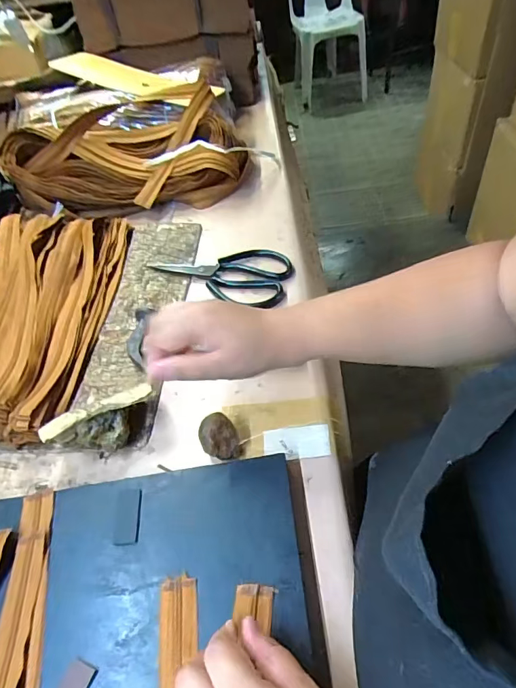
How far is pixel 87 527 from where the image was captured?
389 millimetres

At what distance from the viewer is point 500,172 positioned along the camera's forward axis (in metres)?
1.392

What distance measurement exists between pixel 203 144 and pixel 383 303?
463 millimetres

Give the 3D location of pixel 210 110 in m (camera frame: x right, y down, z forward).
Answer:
(-0.077, -0.383, 0.736)

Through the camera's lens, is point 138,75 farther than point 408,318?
Yes

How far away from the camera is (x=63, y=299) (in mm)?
585

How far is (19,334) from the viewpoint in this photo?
0.548 m

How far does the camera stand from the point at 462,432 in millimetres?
228

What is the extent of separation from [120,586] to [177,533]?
0.060 metres

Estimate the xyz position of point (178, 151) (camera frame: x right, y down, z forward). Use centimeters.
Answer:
(-12.8, -30.9, 71.8)

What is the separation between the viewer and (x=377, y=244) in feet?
5.821

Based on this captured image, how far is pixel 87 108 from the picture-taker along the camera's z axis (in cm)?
78.1

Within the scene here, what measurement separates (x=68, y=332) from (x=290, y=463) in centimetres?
33.1

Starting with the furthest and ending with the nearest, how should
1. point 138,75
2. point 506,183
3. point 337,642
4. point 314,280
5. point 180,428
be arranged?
point 506,183
point 138,75
point 314,280
point 180,428
point 337,642

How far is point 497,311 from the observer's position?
35.1cm

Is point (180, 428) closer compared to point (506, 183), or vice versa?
point (180, 428)

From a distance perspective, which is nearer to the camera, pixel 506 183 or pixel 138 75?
pixel 138 75

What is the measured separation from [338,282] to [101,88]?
1155 mm

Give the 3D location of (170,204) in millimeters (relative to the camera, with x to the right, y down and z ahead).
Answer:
(-146, -232, 741)

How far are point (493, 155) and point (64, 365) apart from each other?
4.739 feet

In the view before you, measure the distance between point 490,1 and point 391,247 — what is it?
34.98 inches

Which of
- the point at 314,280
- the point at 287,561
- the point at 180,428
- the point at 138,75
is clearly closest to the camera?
the point at 287,561

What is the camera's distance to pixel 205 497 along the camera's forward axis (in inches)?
15.63
